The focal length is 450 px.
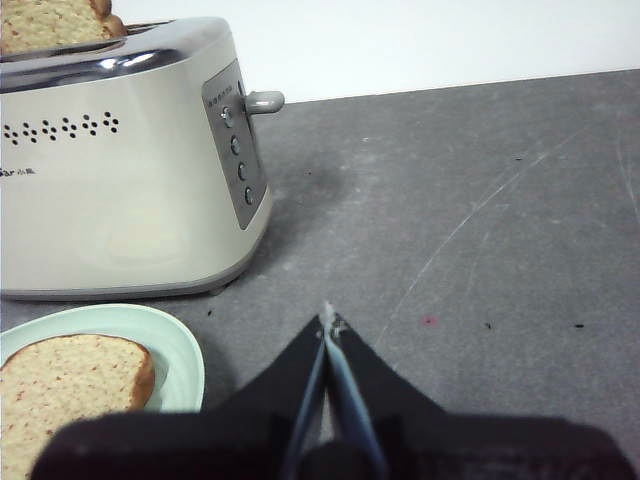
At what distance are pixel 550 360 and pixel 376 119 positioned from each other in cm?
45.7

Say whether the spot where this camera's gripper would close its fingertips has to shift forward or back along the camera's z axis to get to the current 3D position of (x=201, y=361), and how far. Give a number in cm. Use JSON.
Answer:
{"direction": "forward", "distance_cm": 12.7}

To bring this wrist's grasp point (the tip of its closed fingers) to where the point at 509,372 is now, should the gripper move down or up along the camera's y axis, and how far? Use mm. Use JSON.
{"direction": "down", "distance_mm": 50}

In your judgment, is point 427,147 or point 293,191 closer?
point 293,191

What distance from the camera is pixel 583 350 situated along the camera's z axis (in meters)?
0.26

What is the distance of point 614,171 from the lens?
0.43 m

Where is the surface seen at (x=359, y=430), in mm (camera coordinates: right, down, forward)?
(6, 36, 84)

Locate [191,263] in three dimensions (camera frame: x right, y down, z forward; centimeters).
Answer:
(-9.9, 1.8, 32.9)

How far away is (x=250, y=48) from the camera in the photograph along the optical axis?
721 millimetres

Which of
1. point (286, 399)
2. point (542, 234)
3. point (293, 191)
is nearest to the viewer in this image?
point (286, 399)

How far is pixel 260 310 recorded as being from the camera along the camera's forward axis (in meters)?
0.33

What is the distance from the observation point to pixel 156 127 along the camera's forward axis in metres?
0.28

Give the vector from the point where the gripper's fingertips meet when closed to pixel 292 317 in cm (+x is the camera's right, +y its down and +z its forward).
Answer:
(-2.5, 3.1, 18.8)

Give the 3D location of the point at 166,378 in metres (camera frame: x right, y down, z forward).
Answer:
(-0.103, 0.089, 0.288)

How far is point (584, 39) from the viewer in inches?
25.66

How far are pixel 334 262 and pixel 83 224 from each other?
0.18 meters

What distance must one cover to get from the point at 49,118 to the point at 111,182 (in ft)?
0.16

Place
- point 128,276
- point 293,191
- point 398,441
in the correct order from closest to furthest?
point 398,441
point 128,276
point 293,191

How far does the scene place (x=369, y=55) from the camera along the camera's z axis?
2.311ft

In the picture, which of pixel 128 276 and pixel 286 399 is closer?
pixel 286 399

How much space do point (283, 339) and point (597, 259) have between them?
23.2 cm

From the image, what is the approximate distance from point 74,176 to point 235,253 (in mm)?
118

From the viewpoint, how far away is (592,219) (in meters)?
0.37

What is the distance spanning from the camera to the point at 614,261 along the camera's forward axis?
32.2 centimetres

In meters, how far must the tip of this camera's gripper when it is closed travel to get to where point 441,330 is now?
0.18

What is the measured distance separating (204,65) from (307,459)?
10.88 inches

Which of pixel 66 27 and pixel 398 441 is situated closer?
pixel 398 441
